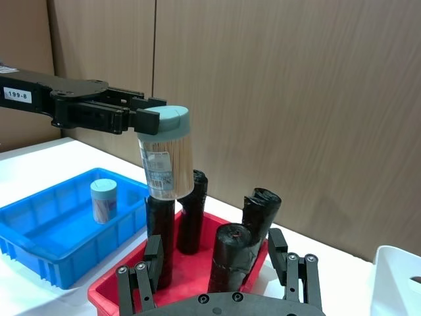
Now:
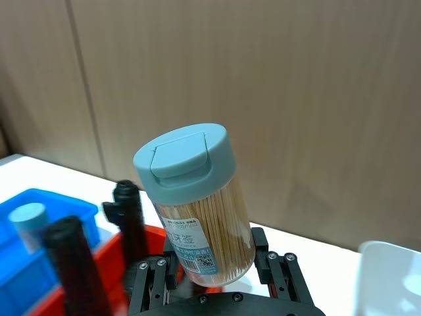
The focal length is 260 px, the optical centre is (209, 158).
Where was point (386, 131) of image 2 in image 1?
[406, 163]
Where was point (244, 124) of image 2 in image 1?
[288, 141]
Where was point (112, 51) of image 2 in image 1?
[184, 65]
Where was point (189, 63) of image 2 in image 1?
[250, 85]
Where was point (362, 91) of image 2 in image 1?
[391, 129]
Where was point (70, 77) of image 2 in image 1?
[140, 80]
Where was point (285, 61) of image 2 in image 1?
[332, 96]
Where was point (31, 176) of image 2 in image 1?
[84, 158]
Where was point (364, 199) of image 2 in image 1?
[380, 216]
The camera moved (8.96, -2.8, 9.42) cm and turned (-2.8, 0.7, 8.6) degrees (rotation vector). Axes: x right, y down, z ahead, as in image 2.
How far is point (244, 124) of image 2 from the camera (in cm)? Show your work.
Same point in image 1: (288, 141)
Lens distortion: small
With the camera's turn undone = (288, 141) rotated by (2.8, -0.7, -8.6) degrees = (281, 117)
Shift in x = 281 - 244 = 37 px
Pixels from centre = 281 - 209 = 72 px
Depth = (focal length · move right - pixels from centre · move ahead) / shift = (260 · 8.96 - 72 · 9.42) / 37 = (2329.6 - 678.24) / 37 = 1651.36 / 37 = 44.6 cm
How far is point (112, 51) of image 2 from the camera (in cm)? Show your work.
Same point in image 1: (184, 65)
Lens distortion: small
With the camera's turn undone = (184, 65) rotated by (2.8, -0.7, -8.6) degrees = (165, 55)
Shift in x = 165 - 112 = 53 px
Pixels from centre = 165 - 209 = -44 px
Depth = (focal length · move right - pixels from centre · move ahead) / shift = (260 · 8.96 - (-44) · 9.42) / 53 = (2329.6 - (-414.48)) / 53 = 2744.08 / 53 = 51.8 cm
